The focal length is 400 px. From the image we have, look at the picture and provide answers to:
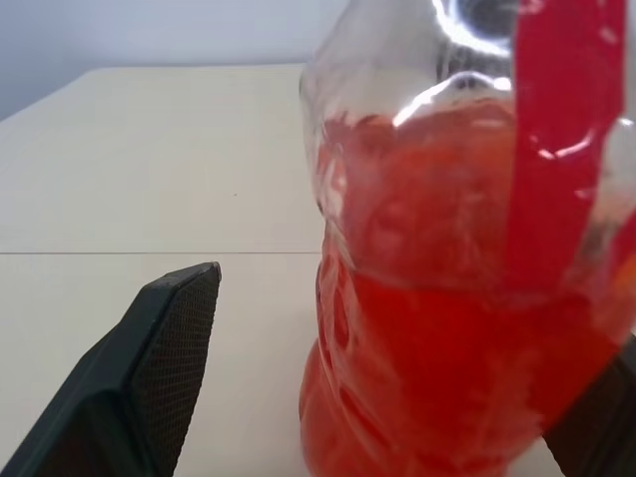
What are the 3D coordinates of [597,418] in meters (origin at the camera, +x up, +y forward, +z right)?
(-0.031, 0.066, 0.048)

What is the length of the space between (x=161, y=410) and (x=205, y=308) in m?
0.027

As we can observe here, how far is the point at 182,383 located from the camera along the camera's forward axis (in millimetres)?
73

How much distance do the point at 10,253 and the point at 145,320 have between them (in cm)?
21.9

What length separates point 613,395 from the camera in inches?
2.48

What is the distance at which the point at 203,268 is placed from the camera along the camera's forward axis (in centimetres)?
9.2

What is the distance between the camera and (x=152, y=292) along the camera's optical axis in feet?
0.244

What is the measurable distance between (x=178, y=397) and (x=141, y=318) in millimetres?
16

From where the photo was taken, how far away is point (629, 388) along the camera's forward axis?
0.203ft

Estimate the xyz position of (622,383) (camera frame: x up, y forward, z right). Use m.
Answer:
(-0.023, 0.062, 0.049)

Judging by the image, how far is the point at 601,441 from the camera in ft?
0.213

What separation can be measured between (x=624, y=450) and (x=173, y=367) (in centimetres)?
7.7

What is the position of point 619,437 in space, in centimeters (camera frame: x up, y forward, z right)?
(-3.3, 6.3, 4.9)

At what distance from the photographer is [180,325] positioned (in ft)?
0.240

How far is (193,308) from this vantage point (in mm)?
81

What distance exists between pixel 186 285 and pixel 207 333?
16 mm

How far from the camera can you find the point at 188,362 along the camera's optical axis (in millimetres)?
76
